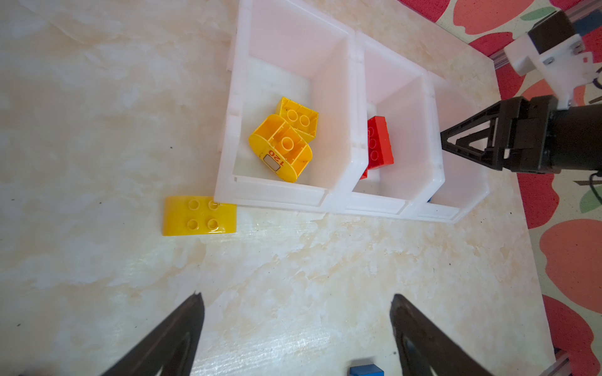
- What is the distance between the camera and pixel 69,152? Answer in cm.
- Estimated at 16.9 centimeters.
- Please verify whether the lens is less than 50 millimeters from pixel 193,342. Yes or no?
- No
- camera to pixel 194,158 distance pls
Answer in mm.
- Roughly 209 millimeters from the viewpoint.
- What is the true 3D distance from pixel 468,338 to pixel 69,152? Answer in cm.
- It's about 56.4 centimeters.
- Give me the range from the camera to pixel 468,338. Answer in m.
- 0.347 meters, roughly.
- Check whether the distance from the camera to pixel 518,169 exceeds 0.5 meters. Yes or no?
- No
